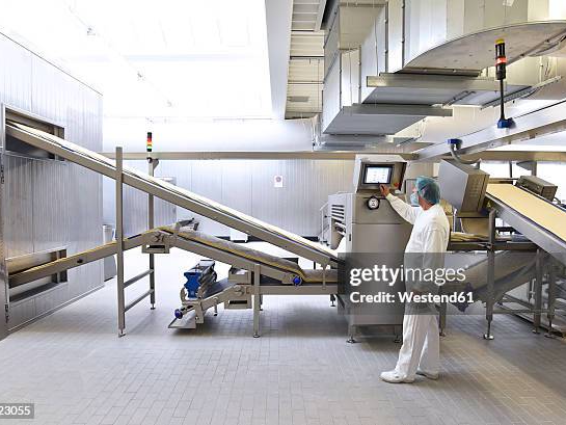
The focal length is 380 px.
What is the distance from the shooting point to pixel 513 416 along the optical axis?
2624 millimetres

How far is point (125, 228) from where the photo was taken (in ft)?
33.5

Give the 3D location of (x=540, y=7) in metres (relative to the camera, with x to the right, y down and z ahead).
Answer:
(1.66, -1.32, 2.48)

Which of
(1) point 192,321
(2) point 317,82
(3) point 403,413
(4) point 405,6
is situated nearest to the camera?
(3) point 403,413

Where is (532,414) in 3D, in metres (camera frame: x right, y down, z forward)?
(1.72, 1.39, 2.66)

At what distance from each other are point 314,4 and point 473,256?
11.6 ft

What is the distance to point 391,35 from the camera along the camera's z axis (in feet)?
11.5

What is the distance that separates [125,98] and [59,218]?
4833 millimetres

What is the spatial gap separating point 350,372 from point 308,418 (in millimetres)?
776

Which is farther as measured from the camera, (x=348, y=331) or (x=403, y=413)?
(x=348, y=331)

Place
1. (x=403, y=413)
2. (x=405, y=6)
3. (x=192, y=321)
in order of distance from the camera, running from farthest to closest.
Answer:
(x=192, y=321) > (x=405, y=6) > (x=403, y=413)

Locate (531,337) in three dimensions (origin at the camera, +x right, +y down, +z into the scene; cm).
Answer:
(267, 134, 414)

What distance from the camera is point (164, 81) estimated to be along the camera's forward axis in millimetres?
7991

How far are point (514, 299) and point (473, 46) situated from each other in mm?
3241

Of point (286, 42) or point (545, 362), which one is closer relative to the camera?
point (545, 362)

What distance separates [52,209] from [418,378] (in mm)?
4577

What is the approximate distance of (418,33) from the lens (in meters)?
2.96

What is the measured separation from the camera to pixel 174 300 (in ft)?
17.8

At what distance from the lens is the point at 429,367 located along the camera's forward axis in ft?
10.3

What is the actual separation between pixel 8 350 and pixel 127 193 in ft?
23.0

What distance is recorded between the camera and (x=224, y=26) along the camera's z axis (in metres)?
6.65

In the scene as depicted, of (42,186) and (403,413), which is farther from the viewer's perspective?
(42,186)

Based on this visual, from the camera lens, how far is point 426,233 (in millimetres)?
3051
